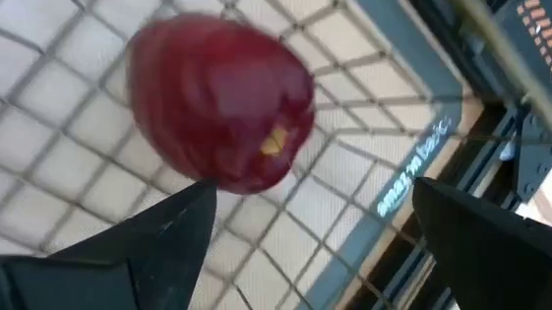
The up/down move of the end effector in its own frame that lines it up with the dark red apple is 0.034m up.
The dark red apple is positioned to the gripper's left.
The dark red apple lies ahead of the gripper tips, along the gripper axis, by 0.009m.
